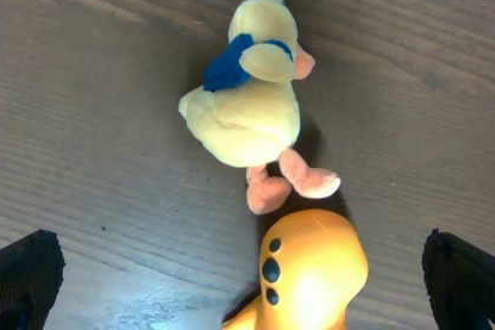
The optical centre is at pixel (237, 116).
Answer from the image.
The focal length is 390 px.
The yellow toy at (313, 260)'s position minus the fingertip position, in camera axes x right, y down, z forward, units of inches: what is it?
(1.7, 1.9, 4.9)
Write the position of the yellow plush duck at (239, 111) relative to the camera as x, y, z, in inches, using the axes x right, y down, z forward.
(0.0, -0.1, 9.0)
